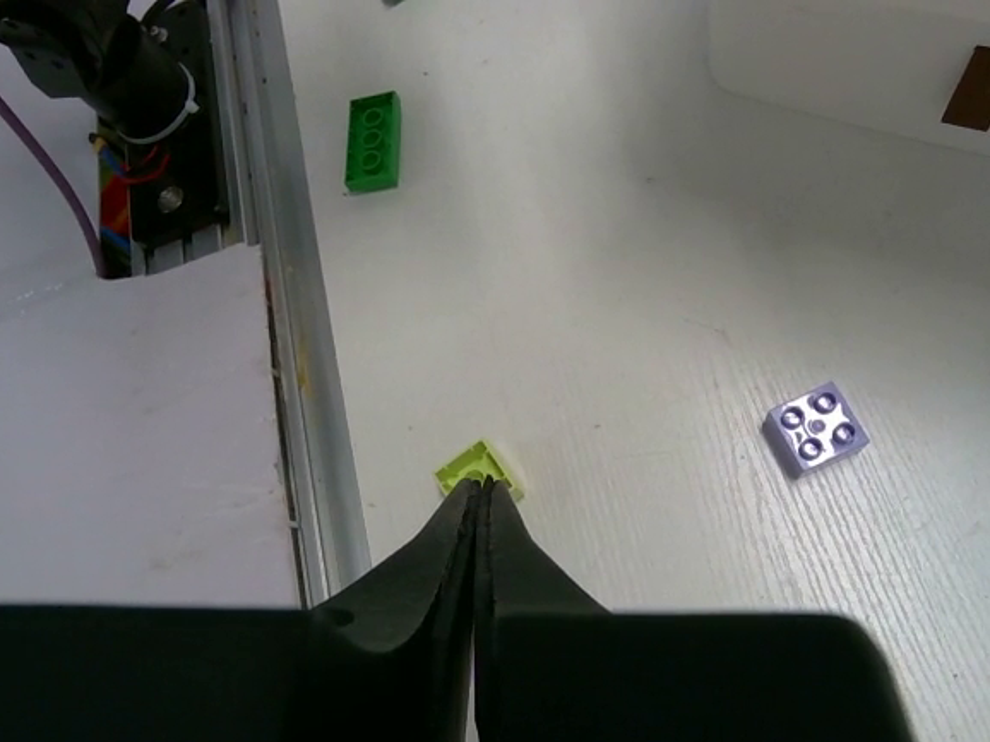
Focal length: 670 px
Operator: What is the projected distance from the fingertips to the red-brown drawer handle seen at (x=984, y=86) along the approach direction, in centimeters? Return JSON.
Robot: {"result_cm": 21.1}
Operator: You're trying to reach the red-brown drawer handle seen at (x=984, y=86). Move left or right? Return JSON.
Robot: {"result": "right"}
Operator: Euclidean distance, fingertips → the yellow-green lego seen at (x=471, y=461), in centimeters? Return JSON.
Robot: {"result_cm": 18.9}
